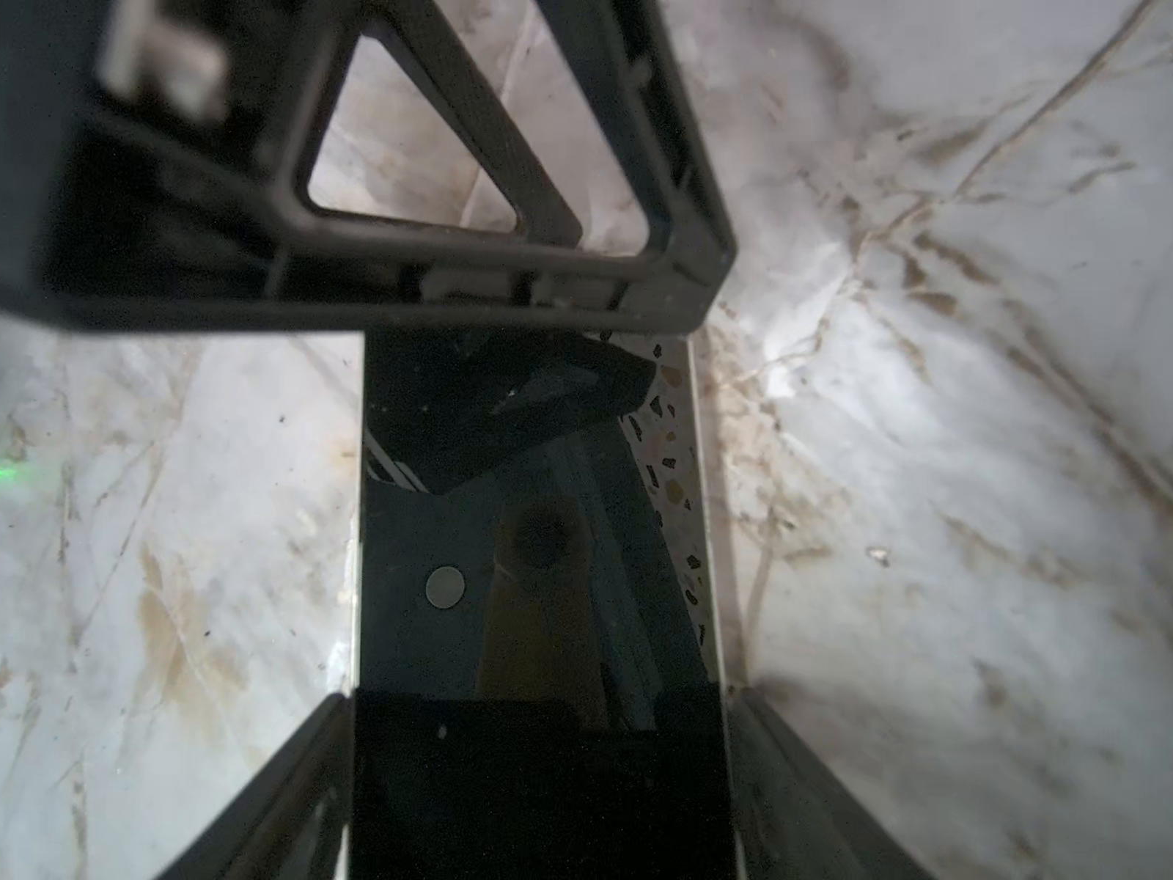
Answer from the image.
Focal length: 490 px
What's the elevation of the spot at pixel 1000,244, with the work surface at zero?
0.000 metres
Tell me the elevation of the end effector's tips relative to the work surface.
0.016 metres
